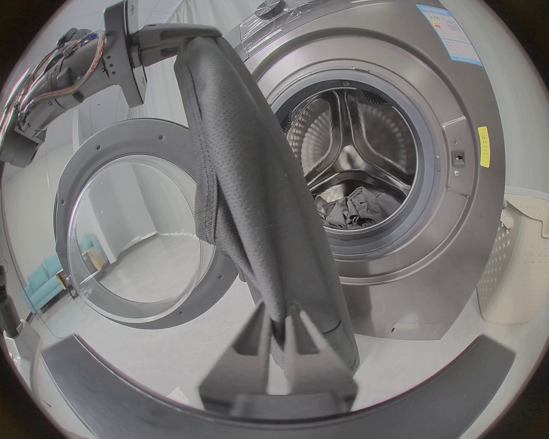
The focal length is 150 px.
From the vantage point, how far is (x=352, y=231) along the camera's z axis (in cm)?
31.4

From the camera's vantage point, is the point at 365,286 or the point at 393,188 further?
the point at 393,188

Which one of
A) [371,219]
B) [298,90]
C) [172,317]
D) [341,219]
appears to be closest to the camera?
[298,90]

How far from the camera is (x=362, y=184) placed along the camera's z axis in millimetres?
450

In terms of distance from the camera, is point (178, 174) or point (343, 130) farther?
point (343, 130)

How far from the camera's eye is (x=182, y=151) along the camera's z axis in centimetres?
24.2

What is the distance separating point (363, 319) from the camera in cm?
29.9

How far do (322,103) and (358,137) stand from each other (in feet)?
0.548

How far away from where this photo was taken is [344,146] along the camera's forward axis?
42.3 cm

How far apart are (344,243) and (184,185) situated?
1.108 ft

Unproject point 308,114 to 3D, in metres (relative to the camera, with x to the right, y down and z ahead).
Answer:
(0.118, -0.365, 0.445)

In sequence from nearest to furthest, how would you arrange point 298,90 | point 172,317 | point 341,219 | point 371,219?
1. point 298,90
2. point 172,317
3. point 371,219
4. point 341,219

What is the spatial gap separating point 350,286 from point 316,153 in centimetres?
43.4

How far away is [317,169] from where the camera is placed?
0.518 metres

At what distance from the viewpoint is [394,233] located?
20.5 cm

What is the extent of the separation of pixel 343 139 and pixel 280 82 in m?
0.301

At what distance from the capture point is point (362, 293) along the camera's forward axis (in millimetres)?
273

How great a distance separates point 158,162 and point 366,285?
0.472 metres

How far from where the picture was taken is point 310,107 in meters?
0.427

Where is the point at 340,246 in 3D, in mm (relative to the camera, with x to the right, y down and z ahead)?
(130, 53, 276)

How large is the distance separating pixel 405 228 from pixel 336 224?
208 mm

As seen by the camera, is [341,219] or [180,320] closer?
[180,320]

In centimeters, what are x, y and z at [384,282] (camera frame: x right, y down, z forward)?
(21.2, 12.3, 23.6)
